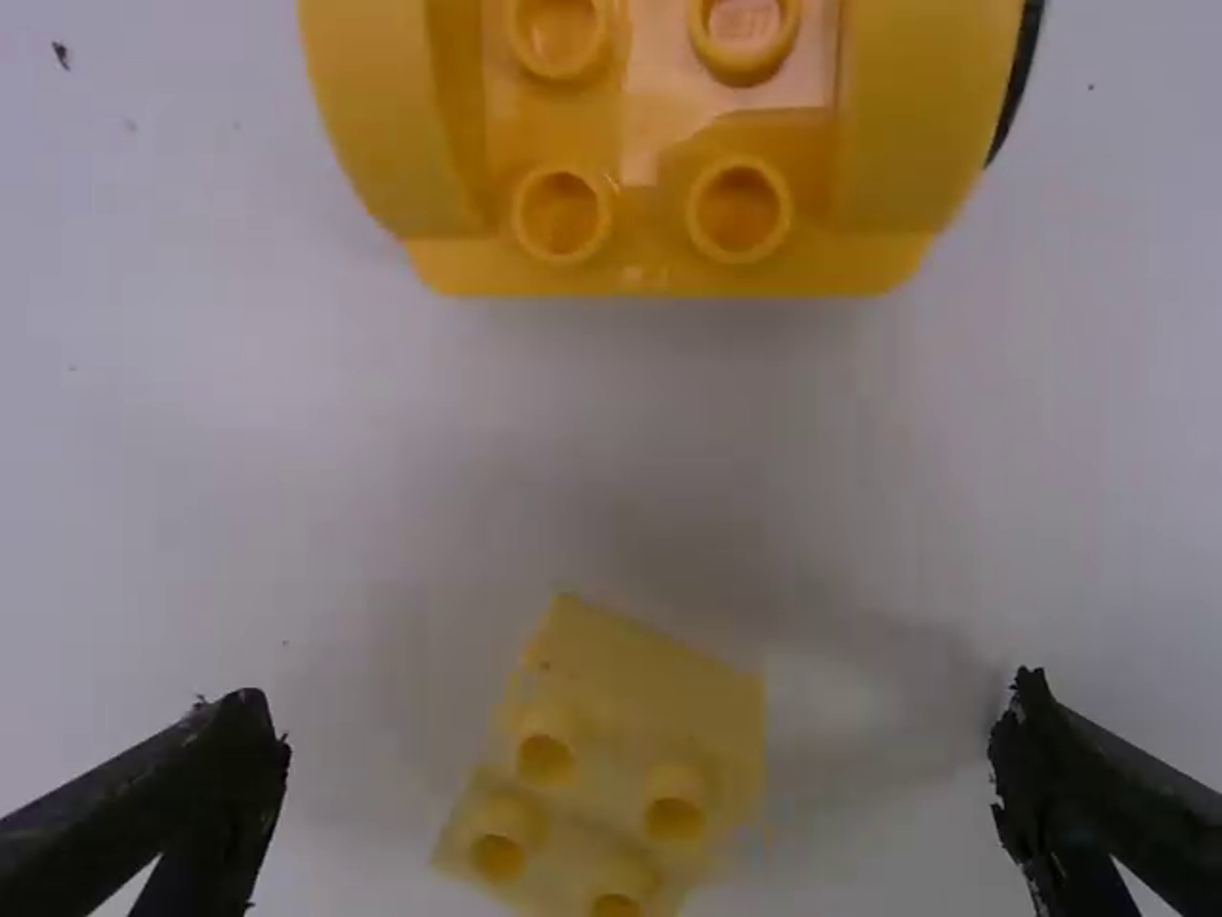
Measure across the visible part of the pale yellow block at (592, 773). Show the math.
Real size ≈ 3.1 cm
Edges: (493, 730), (730, 835)
Apparent size = √((730 - 493)² + (835 - 730)²) = 259 px
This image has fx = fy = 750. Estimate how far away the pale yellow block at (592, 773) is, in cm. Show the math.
Distance from the camera = focal length · real size / apparent size = 750 · 3.1 / 259 = 9.0 cm
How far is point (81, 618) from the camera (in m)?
0.12
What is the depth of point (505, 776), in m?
0.09
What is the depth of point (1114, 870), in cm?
8.1
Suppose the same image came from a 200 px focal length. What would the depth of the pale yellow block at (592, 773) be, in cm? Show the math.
Distance from the camera = focal length · real size / apparent size = 200 · 3.1 / 259 = 2.4 cm
